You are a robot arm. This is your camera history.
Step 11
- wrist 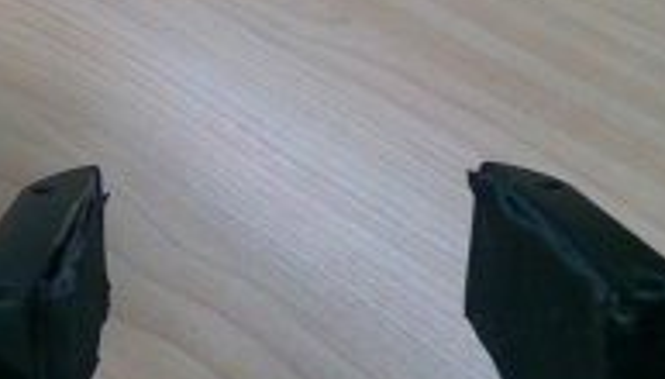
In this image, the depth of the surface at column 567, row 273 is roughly 8.1 cm.
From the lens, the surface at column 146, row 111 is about 24.4 cm away.
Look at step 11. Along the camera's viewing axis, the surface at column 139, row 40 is 26.1 cm out.
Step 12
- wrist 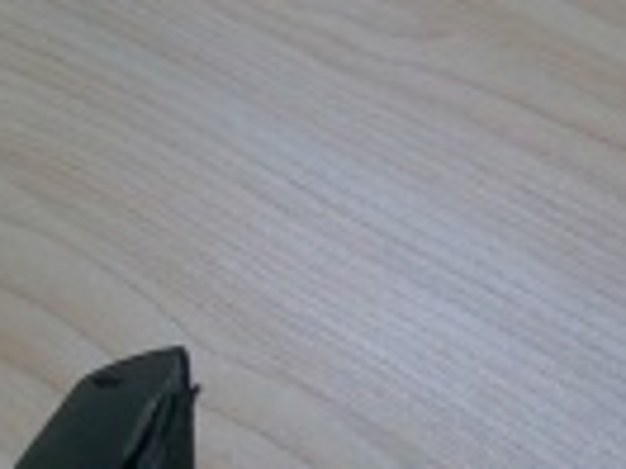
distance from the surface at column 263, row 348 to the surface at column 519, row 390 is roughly 5.4 cm
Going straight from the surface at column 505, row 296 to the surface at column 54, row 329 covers 9.8 cm.
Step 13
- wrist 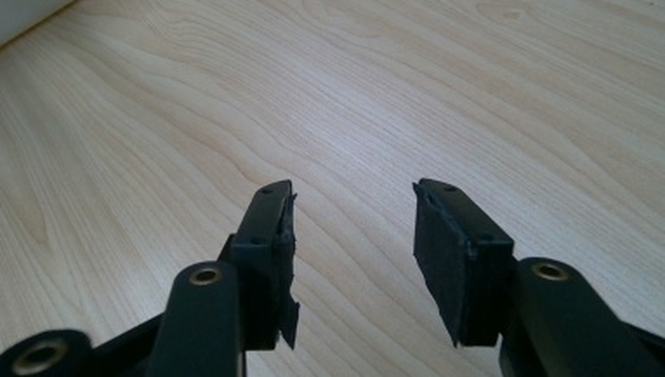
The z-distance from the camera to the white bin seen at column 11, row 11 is 29.3 cm.
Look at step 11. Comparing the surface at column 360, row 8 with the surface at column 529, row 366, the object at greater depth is the surface at column 360, row 8.
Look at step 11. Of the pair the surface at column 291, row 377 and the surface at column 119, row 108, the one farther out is the surface at column 119, row 108.
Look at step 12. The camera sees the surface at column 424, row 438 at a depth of 19.4 cm.
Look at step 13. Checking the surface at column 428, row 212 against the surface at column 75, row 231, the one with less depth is the surface at column 428, row 212.
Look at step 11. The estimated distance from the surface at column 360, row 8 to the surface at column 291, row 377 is 13.3 cm.
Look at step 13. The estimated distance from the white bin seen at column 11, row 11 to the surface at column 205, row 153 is 22.9 cm.
